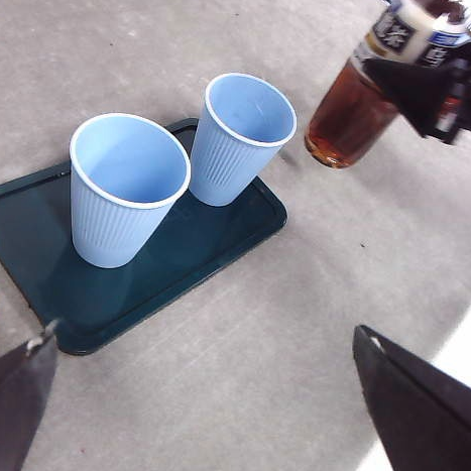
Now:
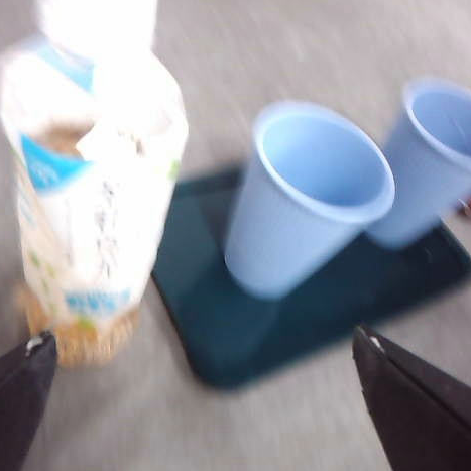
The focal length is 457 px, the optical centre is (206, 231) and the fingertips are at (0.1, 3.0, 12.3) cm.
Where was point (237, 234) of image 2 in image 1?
[75, 225]
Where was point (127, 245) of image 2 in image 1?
out of view
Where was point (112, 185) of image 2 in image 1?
out of view
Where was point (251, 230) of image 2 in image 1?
[85, 222]
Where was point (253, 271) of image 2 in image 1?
[98, 252]
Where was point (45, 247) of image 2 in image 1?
out of view
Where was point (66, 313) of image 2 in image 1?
out of view
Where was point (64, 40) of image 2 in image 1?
out of view
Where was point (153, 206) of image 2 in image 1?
out of view
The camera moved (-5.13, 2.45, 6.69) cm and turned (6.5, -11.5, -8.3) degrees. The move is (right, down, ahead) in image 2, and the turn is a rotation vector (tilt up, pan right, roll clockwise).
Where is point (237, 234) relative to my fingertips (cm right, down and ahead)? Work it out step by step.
In image 1: (75, 225)
Lens distortion: small
Without the rotation = (75, 225) rotated by (-6.5, 11.5, 8.3) degrees = (168, 265)
Parallax in x = 168 - 237 = -69 px
Pixels from centre = 168 - 206 = -38 px
Depth = (focal length · move right - pixels from centre · move ahead) / parallax = (457 · (-5.13) - (-38) · 6.69) / (-69) = (-2344.41 - (-254.22)) / (-69) = -2090.19 / (-69) = 30.3 cm
Right of the camera = (x - centre x) · depth / focal length = (237 - 206) · 30.3 / 457 = 2.1 cm
Down from the camera = (y - centre y) · depth / focal length = (234 - 231) · 30.3 / 457 = 0.2 cm
Offset = (right, down, depth) - fingertips = (2.1, 0.2, 30.3) - (0.1, 3.0, 12.3) = (2.0, -2.8, 18.0) cm
Between the fingers? no
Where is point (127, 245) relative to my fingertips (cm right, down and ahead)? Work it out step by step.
In image 1: out of view, so can't triangulate
Depth by eye ≈ 18.4 cm
Right of the camera = (x - centre x) · depth / focal length = (127 - 206) · 18.4 / 457 = -3.2 cm
Down from the camera = (y - centre y) · depth / focal length = (245 - 231) · 18.4 / 457 = 0.6 cm
Offset = (right, down, depth) - fingertips = (-3.2, 0.6, 18.4) - (0.1, 3.0, 12.3) = (-3.3, -2.4, 6.1) cm
Between the fingers? no
